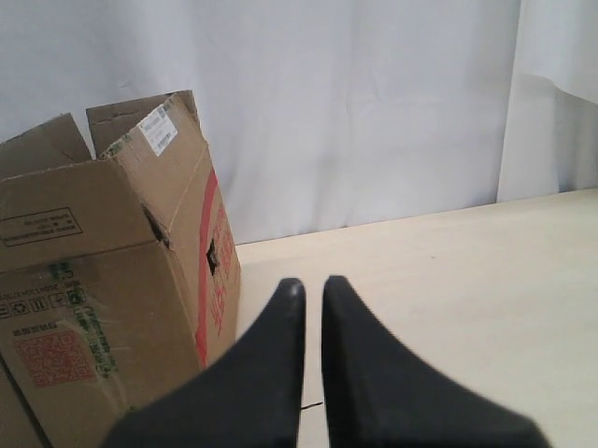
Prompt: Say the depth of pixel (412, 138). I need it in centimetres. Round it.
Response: 66 centimeters.

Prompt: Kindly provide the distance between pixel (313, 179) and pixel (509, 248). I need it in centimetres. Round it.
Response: 27 centimeters.

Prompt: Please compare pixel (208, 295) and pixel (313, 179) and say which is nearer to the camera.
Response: Pixel (208, 295).

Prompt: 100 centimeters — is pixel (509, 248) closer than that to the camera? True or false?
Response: True.

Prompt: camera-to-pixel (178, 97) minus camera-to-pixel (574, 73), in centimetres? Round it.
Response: -13 centimeters.

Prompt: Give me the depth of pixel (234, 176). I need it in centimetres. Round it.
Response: 65 centimeters.

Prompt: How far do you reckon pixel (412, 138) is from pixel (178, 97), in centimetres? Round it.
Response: 33 centimeters.

